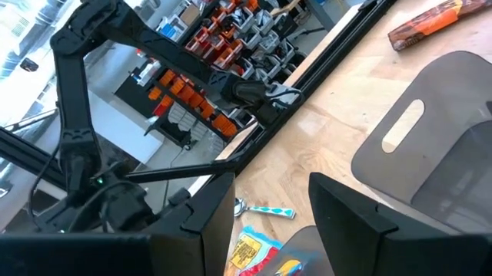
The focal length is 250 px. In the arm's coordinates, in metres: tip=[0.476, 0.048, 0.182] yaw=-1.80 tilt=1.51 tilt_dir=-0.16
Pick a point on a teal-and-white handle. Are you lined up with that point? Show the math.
Teal-and-white handle: pixel (286, 213)
Going straight down, the gripper lands: below the picture
Error right in the picture ≈ -0.107 m
Error up in the picture ≈ 0.179 m
Picture right, in the arm's axes = (cos(yaw), sin(yaw)) = (cos(-1.80), sin(-1.80)) = (-0.227, -0.974)
Picture up, in the arm's axes = (-sin(yaw), cos(yaw)) = (0.974, -0.227)
Move = error right * picture right + error up * picture up = -0.107 * (-0.227, -0.974) + 0.179 * (0.974, -0.227) = (0.199, 0.064) m
Goal = tip + move = (0.476, 0.048) + (0.199, 0.064) = (0.675, 0.112) m
Distance to move = sqrt(0.199^2 + 0.064^2) = 0.209 m
Lined up (within 0.02 m)? 0.209 >= 0.02, so no
